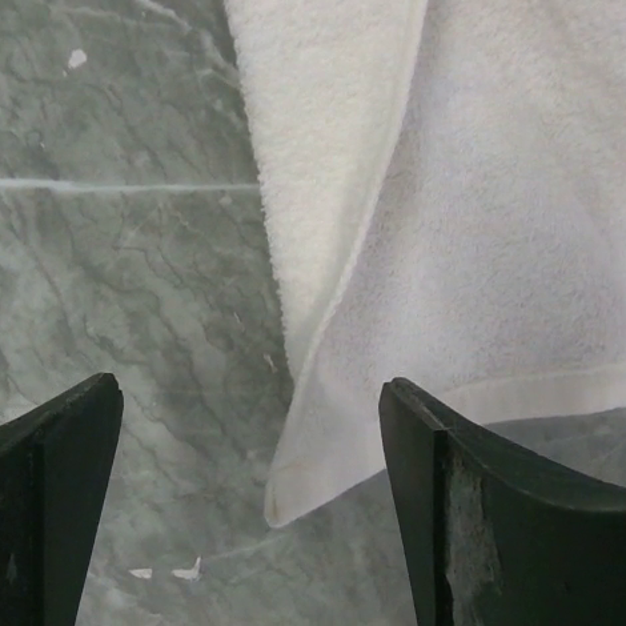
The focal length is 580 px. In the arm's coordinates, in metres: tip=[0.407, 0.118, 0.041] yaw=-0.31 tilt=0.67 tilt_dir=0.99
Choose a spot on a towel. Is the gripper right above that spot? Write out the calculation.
Towel: at (541, 160)
Going straight down, the gripper lands at: (231, 352)
Gap right in the picture ≈ 0.103 m
Gap up in the picture ≈ 0.059 m
Picture right, in the arm's axes = (cos(yaw), sin(yaw)) = (cos(-0.31), sin(-0.31)) = (0.952, -0.305)
Picture up, in the arm's axes = (-sin(yaw), cos(yaw)) = (0.305, 0.952)
Move = gap right × picture right + gap up × picture up = 0.103 × (0.952, -0.305) + 0.059 × (0.305, 0.952) = (0.116, 0.025) m
New position = tip + move = (0.407, 0.118) + (0.116, 0.025) = (0.523, 0.143) m
Distance to move = √(0.116² + 0.025²) = 0.119 m
Lined up (within 0.02 m)? 0.119 ≥ 0.02, so no
